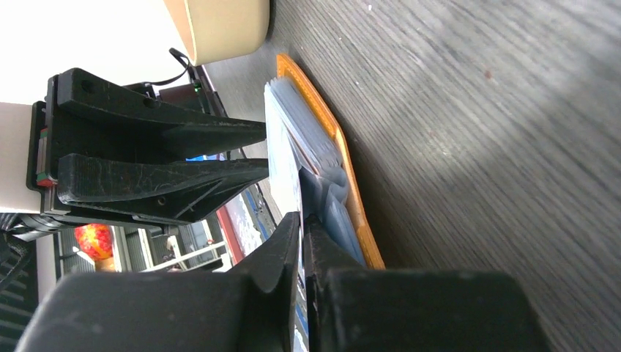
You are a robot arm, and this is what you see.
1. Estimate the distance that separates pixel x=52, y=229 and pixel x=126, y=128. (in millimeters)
96 millimeters
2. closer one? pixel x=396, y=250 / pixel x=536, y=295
pixel x=536, y=295
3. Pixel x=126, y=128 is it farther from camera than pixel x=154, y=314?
yes
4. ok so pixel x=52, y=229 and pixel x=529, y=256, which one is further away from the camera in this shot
pixel x=52, y=229
